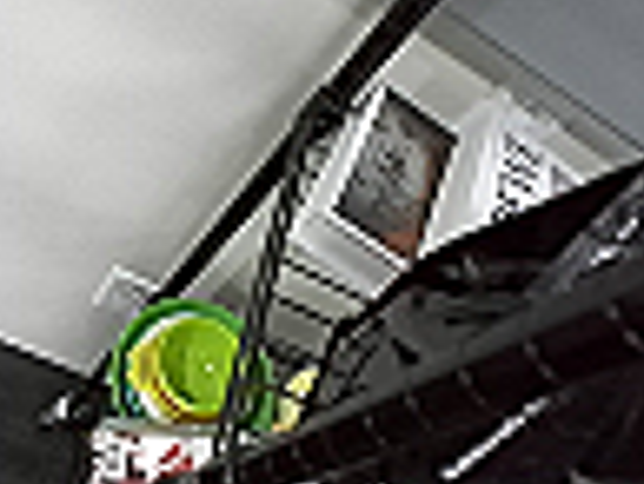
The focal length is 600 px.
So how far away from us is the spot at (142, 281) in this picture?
~84.7cm.

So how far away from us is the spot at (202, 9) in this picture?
~52.1cm.

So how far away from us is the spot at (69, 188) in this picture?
~71.6cm.

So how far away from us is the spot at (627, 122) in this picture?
~51.5cm.

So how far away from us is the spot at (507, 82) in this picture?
~51.9cm.

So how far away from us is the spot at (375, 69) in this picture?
~47.0cm.

